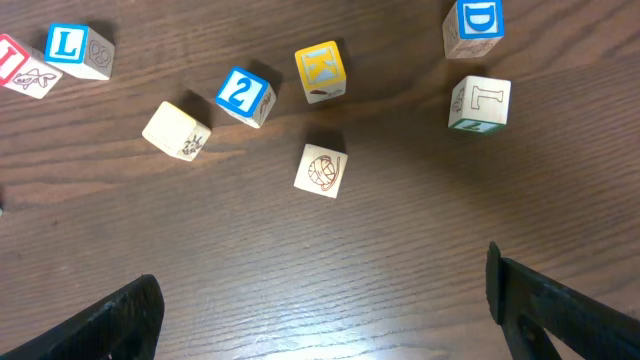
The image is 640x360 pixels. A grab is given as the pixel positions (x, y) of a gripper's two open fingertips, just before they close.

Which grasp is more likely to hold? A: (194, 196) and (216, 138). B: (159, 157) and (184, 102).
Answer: B

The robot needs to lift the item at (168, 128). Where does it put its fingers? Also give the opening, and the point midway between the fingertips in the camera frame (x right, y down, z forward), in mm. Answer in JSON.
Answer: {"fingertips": [[162, 179], [203, 93]], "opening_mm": 74, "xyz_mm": [-104, -33, 250]}

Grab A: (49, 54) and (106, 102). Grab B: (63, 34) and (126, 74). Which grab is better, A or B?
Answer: B

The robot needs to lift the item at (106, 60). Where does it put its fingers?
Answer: [[89, 15], [90, 104]]

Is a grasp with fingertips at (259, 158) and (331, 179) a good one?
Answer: No

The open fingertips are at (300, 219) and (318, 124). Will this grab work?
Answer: Yes

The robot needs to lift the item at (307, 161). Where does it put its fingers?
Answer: [[288, 164], [355, 183]]

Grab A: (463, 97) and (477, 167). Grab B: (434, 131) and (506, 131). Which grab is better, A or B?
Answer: B

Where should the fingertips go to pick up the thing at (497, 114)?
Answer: [[455, 69], [486, 154]]

